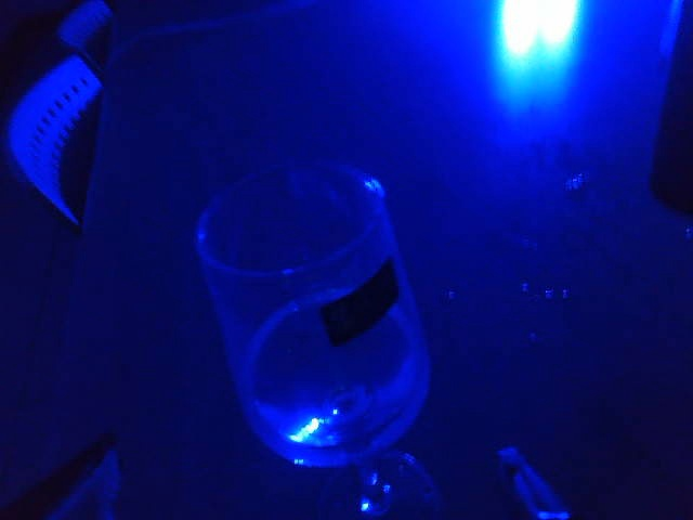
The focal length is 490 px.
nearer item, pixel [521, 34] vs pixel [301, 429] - pixel [301, 429]
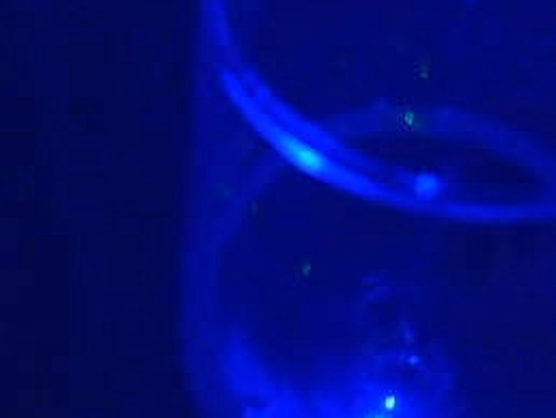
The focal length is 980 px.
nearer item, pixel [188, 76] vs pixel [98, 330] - pixel [98, 330]
